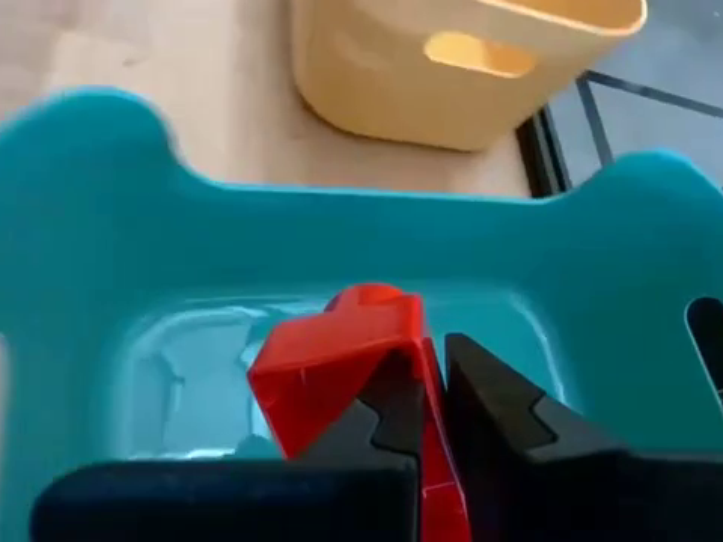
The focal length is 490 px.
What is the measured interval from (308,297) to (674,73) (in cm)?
253.5

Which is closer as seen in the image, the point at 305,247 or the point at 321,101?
the point at 305,247

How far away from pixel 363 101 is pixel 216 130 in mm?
85

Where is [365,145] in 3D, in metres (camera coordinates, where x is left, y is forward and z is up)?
(-0.003, 0.308, 0.079)

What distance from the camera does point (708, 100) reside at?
2.115m

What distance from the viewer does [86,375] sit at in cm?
18.7

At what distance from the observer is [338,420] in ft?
0.223

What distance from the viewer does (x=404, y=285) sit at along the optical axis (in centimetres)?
26.4

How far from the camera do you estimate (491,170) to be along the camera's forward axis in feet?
1.090

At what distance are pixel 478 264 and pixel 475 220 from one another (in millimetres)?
41

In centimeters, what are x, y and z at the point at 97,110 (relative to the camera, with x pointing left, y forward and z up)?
(7.2, 13.5, 4.4)

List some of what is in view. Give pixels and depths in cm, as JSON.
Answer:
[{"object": "teal bin", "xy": [76, 196], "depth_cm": 14.4}, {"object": "red block", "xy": [339, 362], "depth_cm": 9.5}]

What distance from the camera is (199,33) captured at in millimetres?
305

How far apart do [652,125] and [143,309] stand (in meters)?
2.187

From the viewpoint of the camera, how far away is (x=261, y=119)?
292 mm

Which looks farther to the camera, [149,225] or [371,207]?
[371,207]

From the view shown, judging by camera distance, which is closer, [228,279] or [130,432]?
[130,432]

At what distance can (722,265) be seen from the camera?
0.200 meters
